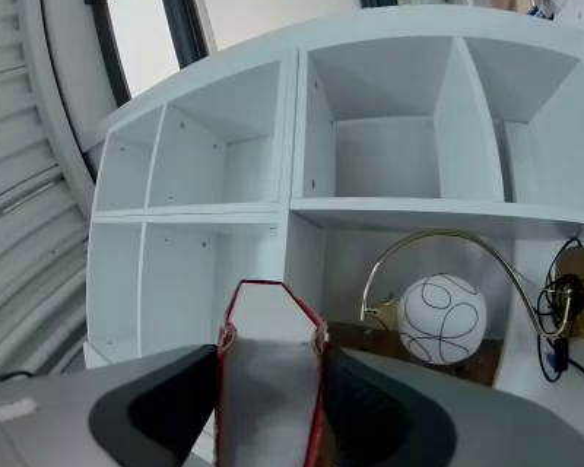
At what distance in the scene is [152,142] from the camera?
23.87 inches

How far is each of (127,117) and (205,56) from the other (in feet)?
1.969

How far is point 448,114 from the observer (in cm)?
33.2

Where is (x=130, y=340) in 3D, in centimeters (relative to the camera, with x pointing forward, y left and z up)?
(57.3, 52.9, -35.6)

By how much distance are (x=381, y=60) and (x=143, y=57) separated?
4.707 feet

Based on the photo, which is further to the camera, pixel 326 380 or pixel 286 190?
pixel 286 190

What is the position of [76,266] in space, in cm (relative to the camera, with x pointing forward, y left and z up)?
(113.7, 151.3, -22.1)

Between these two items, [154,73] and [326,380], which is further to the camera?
[154,73]

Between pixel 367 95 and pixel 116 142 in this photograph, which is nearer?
pixel 367 95

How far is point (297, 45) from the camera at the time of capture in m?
0.319

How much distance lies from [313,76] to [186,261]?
49.1cm

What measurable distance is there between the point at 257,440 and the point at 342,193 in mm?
520

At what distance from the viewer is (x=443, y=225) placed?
0.982 feet

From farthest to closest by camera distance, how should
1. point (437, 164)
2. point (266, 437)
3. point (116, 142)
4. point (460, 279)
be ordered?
point (116, 142) → point (437, 164) → point (460, 279) → point (266, 437)

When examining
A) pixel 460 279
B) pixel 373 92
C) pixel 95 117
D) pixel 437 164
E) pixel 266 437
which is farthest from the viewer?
pixel 95 117

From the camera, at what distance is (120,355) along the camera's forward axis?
473 mm

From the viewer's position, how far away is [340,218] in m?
0.333

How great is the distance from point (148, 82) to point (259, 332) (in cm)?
161.3

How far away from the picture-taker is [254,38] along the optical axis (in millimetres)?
482

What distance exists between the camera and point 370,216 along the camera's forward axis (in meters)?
0.300

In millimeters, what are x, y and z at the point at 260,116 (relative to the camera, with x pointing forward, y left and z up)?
(503, 73, 288)

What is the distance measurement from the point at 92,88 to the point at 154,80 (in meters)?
0.422

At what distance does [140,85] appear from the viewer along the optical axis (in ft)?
3.491
